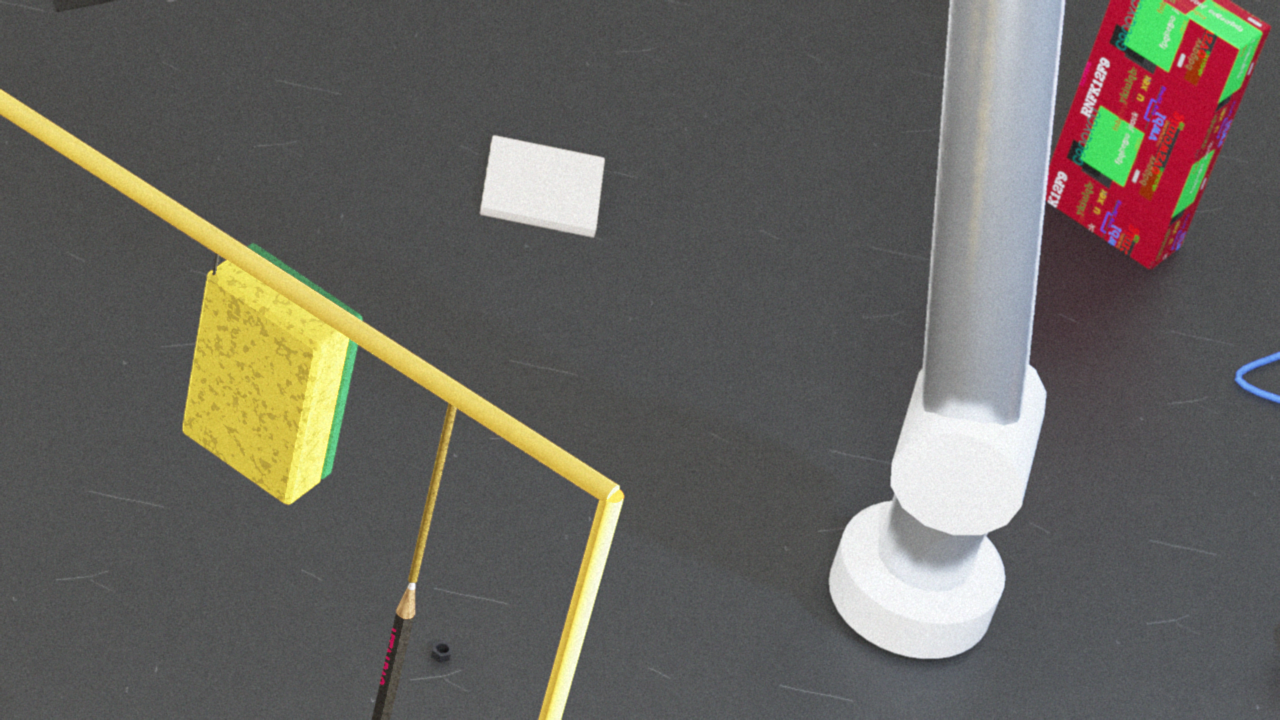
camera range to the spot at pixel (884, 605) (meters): 1.75
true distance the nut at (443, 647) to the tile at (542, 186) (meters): 0.37
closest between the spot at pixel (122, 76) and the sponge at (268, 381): sponge at (268, 381)
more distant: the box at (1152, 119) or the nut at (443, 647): box
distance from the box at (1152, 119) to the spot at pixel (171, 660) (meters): 0.69
